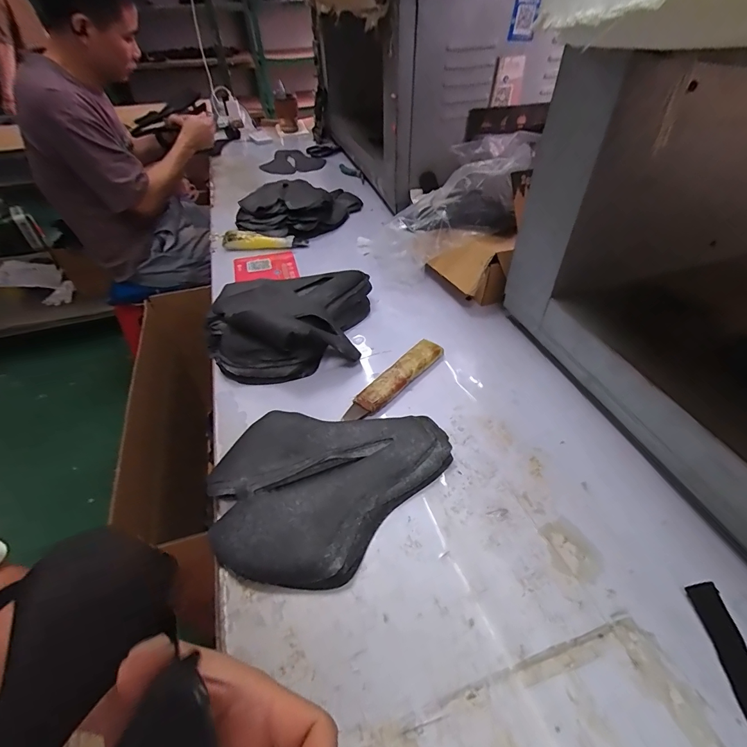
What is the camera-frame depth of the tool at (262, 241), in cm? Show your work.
Opposite edges: (222, 240), (294, 240)
True span across the view: about 15.2 cm
Apparent span = 294 - 222 = 72 px
Focal length: about 380 px
Distance = focal length * true span / apparent span = 380 * 15.2 / 72 = 80.2 cm
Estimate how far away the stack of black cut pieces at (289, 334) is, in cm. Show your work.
Opposite edges: (206, 329), (370, 311)
True span across the view: about 24.7 cm
Apparent span = sqrt((370 - 206)^2 + (329 - 311)^2) = 165 px
Distance = focal length * true span / apparent span = 380 * 24.7 / 165 = 56.9 cm
